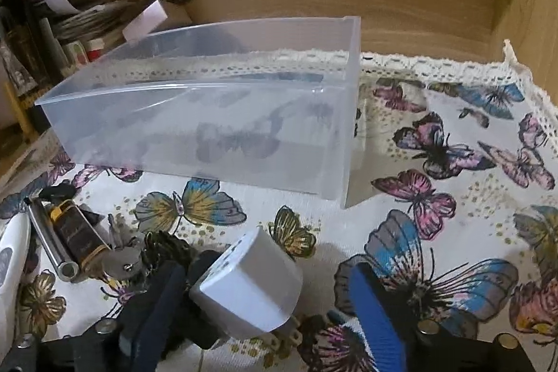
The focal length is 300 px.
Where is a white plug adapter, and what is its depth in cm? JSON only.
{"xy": [249, 289], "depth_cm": 9.9}
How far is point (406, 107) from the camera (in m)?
0.240
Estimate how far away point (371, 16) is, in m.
0.318
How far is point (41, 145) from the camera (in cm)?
29.1
